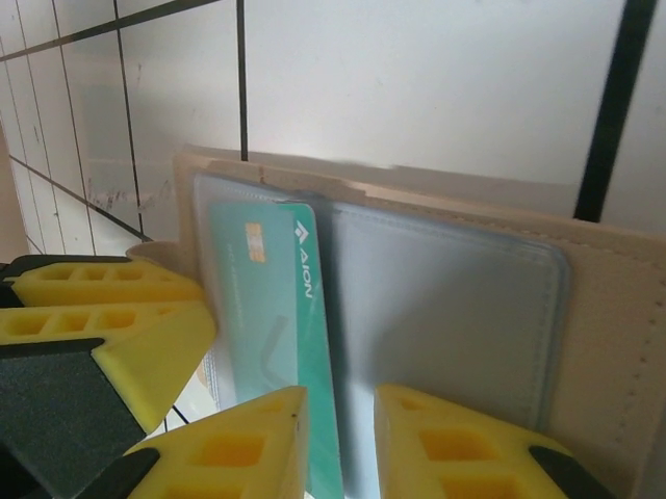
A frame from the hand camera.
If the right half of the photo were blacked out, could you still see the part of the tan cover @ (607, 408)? no
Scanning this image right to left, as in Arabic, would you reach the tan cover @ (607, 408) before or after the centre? before
